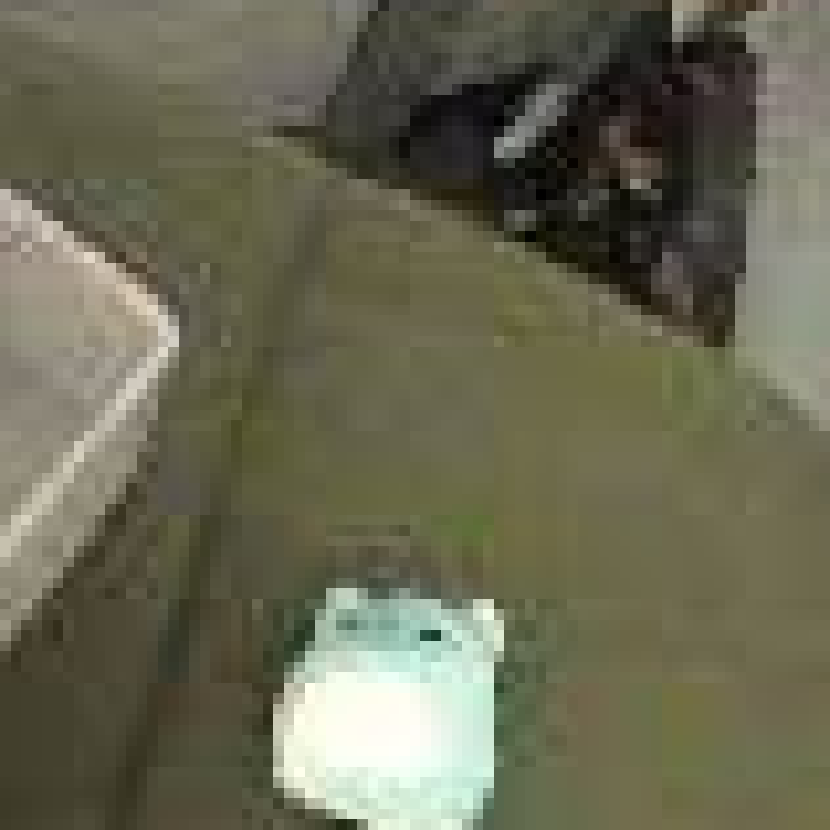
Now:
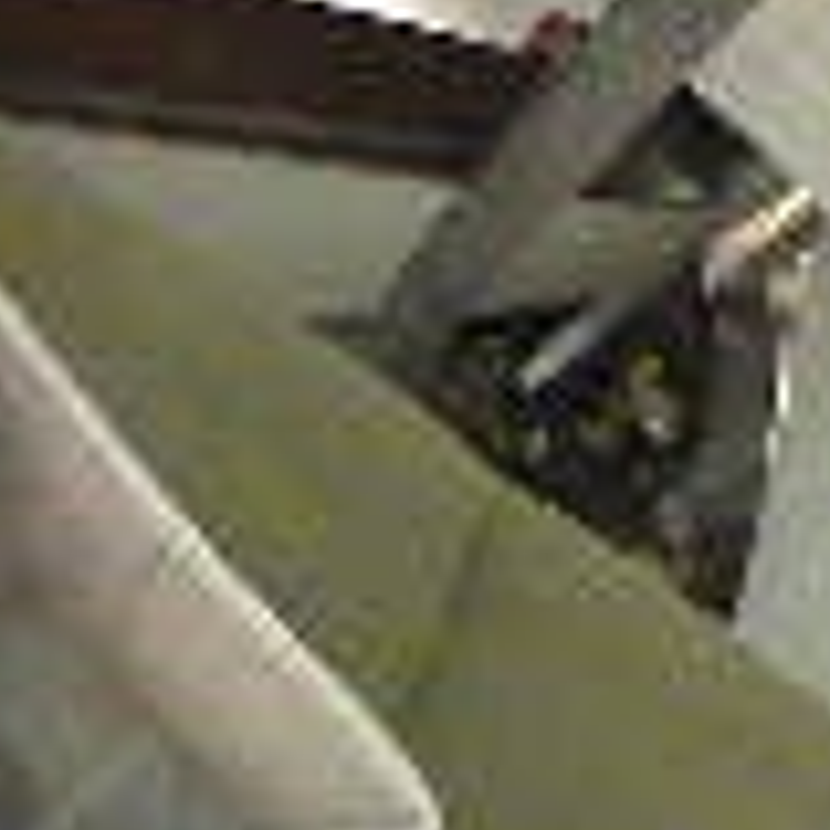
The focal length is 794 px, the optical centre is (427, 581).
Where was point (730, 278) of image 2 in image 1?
[697, 25]
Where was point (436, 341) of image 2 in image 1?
[394, 124]
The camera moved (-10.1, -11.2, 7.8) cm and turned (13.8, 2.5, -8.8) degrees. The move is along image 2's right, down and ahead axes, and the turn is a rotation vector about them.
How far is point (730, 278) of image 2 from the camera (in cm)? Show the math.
Same point in image 1: (697, 25)
Lens distortion: too large to triangulate
Estimated depth ≈ 556.8 cm
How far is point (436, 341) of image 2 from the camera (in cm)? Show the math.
Same point in image 1: (394, 124)
Lens distortion: too large to triangulate
Estimated depth ≈ 445.0 cm
